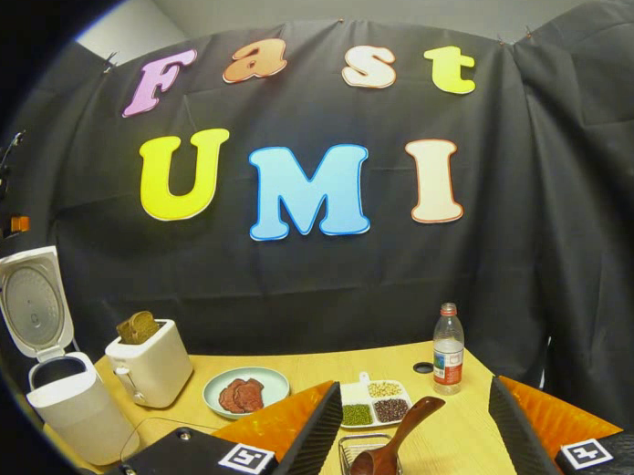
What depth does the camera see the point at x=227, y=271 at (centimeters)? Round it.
86 centimeters
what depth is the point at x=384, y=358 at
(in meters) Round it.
0.68 meters
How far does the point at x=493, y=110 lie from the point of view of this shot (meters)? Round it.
0.82 meters
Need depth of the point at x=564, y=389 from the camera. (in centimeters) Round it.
49 centimeters
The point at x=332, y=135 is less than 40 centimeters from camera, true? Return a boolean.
False
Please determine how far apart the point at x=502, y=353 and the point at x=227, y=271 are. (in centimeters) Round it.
90 centimeters
